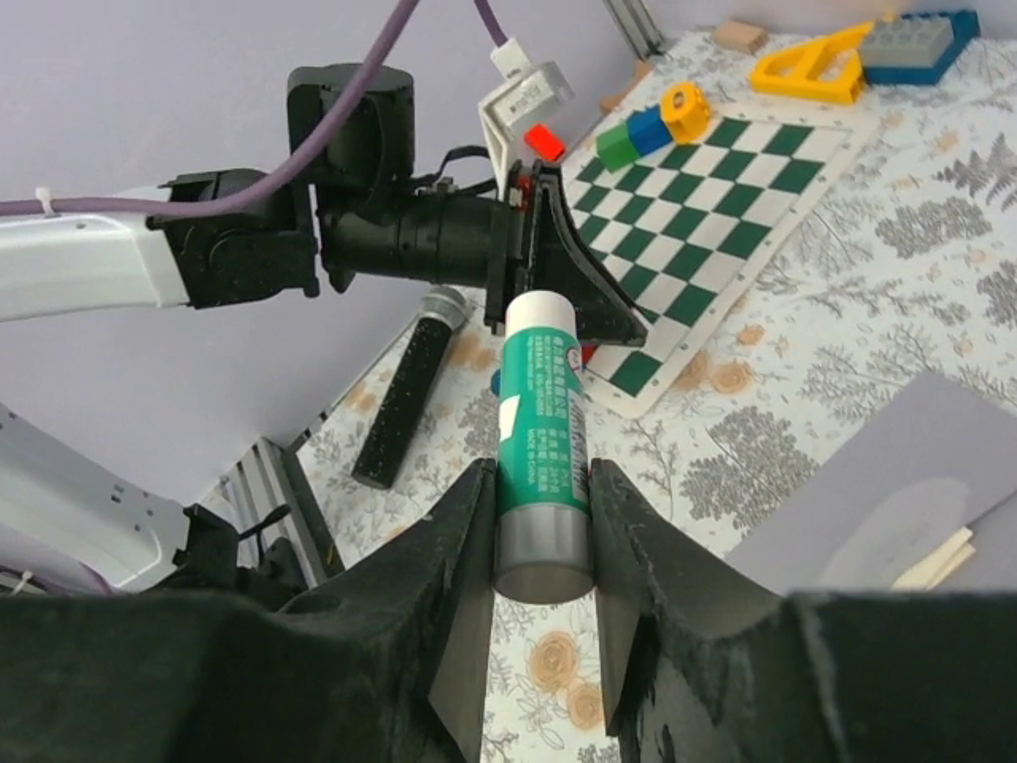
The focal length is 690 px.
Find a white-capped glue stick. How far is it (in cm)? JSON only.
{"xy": [544, 563], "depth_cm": 12.2}
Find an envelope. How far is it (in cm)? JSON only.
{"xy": [946, 468], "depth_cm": 38.9}
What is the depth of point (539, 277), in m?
0.42
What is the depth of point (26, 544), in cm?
80.4
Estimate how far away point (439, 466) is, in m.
0.65
